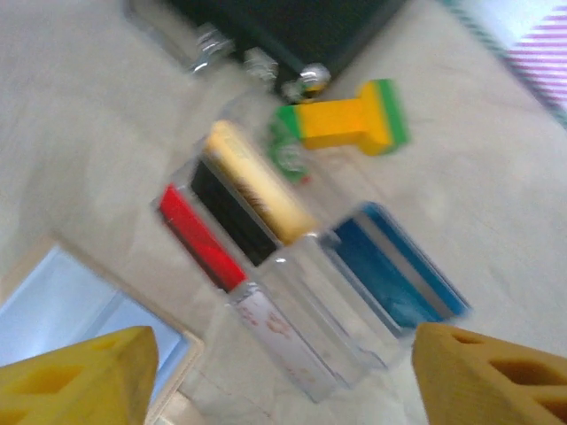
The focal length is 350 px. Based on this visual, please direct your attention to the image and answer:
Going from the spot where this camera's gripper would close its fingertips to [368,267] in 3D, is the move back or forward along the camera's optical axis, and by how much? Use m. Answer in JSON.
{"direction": "forward", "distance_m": 0.129}

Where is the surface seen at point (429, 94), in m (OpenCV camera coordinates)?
(0.158, -0.126, 0.364)

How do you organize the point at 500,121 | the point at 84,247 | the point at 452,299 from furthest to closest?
the point at 500,121
the point at 84,247
the point at 452,299

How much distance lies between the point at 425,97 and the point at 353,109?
105mm

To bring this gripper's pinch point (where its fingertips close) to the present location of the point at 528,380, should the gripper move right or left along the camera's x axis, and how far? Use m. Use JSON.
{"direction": "right", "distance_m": 0.050}

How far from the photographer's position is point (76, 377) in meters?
0.07

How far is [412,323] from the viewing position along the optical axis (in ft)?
0.73

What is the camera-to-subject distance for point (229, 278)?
263mm

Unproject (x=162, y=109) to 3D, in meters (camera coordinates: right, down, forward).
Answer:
(-0.107, -0.096, 0.319)

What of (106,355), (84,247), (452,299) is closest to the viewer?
(106,355)

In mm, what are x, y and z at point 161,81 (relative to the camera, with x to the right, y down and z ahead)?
(-110, -124, 324)

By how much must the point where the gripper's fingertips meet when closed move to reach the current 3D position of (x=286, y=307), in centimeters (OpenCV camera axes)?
(0.4, 3.2, 15.6)

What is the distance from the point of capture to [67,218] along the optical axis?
28.7 cm

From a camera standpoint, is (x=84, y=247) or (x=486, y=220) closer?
(x=84, y=247)

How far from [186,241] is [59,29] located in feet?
0.78

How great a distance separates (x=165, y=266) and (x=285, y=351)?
120mm

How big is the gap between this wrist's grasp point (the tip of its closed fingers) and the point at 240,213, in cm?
15.3

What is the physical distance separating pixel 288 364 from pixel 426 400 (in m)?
0.20

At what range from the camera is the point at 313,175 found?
0.33m

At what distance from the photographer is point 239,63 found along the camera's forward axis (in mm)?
315

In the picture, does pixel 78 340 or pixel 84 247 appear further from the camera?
pixel 84 247

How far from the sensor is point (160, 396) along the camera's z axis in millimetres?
262

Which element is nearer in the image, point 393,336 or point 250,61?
point 393,336

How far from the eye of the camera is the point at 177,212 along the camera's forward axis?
0.26 metres

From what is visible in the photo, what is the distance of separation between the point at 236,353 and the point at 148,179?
0.17 meters

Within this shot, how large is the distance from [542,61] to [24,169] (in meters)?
0.53

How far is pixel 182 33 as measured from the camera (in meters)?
0.34
